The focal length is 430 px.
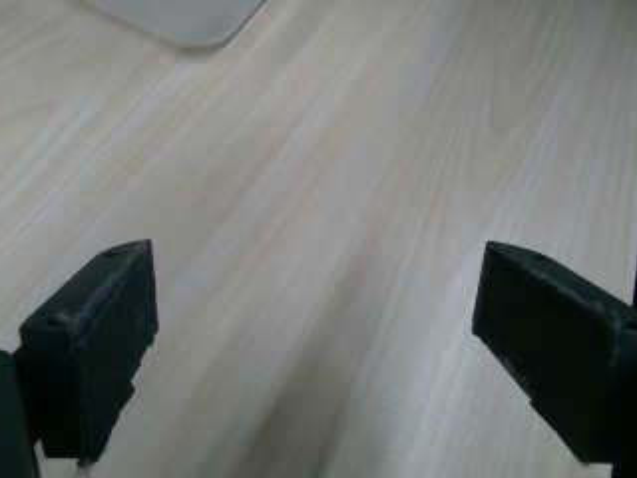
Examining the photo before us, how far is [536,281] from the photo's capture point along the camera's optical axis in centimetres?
6.8

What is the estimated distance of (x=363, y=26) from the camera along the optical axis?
22.0 cm

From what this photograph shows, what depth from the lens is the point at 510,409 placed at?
5.82 inches

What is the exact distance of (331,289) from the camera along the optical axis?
0.154 m

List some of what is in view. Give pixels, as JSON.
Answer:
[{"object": "bin", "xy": [186, 18]}]

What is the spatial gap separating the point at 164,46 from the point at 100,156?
0.211 ft

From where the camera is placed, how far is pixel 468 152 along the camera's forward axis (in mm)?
195

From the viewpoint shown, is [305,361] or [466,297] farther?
[466,297]

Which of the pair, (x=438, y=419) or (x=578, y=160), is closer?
(x=438, y=419)

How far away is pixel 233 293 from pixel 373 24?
0.159m

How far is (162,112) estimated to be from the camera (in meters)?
0.173

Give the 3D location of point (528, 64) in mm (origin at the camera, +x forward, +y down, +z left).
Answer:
(231, -89, -107)

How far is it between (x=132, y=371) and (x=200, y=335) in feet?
0.187

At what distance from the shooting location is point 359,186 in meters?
0.176

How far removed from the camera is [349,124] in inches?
7.46

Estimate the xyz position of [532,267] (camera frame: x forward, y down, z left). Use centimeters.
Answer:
(7.1, 0.5, -3.3)

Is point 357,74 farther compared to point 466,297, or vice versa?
point 357,74

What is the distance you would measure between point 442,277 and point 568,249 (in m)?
0.057
